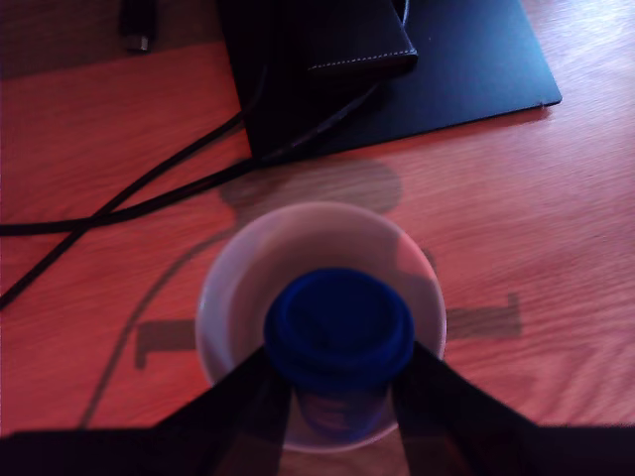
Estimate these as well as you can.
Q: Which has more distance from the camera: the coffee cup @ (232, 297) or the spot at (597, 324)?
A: the spot at (597, 324)
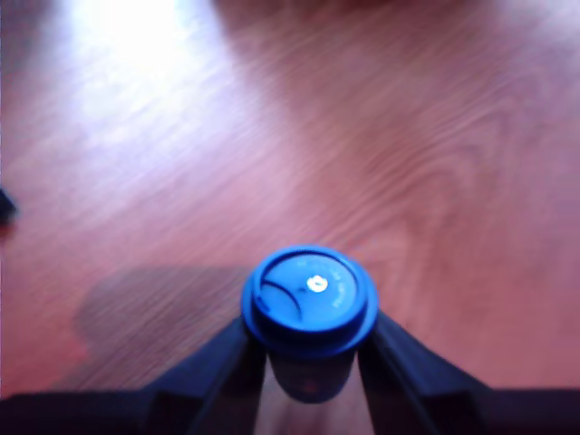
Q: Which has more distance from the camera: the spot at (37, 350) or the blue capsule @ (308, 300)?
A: the spot at (37, 350)
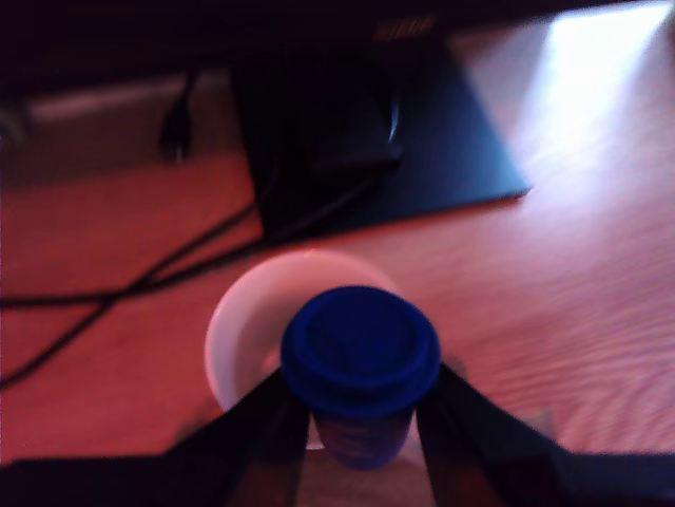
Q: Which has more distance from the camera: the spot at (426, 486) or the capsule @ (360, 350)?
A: the spot at (426, 486)
